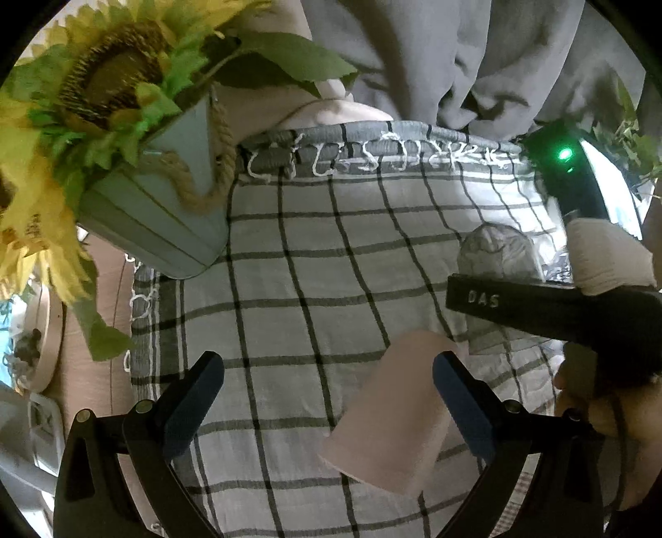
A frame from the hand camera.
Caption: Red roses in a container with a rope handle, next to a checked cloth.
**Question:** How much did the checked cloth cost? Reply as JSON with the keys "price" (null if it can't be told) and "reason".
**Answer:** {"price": null, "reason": "The photo doesn't show what the cloth cost, so I can't tell."}

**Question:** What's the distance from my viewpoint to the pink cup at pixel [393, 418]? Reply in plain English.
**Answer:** The estimated depth of the pink cup at pixel [393, 418] from the camera is 12.2 centimetres.

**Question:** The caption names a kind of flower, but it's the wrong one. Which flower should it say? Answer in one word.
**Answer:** Sunflowers

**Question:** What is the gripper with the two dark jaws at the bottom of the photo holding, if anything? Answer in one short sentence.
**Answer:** It isn't holding anything; its jaws are open.

